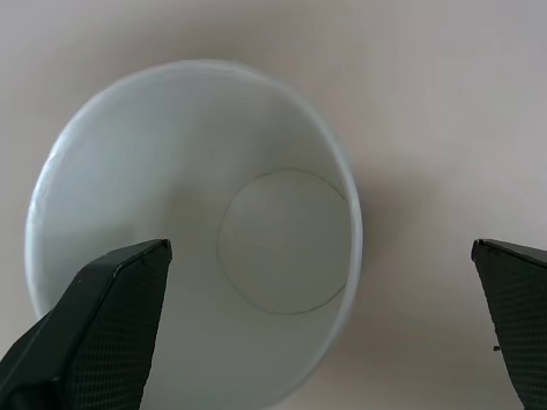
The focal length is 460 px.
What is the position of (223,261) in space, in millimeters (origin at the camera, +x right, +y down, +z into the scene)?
(-19, 22, 174)

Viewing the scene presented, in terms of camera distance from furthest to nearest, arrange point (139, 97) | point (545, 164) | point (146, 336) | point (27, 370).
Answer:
point (545, 164)
point (139, 97)
point (146, 336)
point (27, 370)

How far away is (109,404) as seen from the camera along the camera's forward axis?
0.224 ft

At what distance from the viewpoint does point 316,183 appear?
6.55 inches

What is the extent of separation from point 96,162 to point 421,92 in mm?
113

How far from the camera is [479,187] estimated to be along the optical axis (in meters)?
0.158

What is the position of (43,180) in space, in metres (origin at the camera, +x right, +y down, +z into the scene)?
(-0.055, -0.006, 0.109)

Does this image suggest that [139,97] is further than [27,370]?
Yes

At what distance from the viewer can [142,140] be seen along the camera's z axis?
11.9 cm

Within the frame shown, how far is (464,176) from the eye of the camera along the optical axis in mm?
159

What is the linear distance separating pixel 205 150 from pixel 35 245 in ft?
0.165

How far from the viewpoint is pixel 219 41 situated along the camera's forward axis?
18.6 cm

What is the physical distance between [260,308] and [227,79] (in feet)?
0.291

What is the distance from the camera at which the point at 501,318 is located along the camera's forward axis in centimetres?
9.1

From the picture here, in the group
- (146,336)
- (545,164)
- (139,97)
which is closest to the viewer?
(146,336)

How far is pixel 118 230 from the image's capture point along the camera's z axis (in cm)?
11.8

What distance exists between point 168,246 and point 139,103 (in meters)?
0.037

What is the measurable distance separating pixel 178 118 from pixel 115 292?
0.060m

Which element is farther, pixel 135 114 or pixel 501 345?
pixel 135 114

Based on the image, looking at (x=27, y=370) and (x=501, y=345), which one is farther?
(x=501, y=345)

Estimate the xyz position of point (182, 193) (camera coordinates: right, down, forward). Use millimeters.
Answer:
(-27, -3, 134)

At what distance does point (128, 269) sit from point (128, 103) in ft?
0.162

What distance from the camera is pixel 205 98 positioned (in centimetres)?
11.5
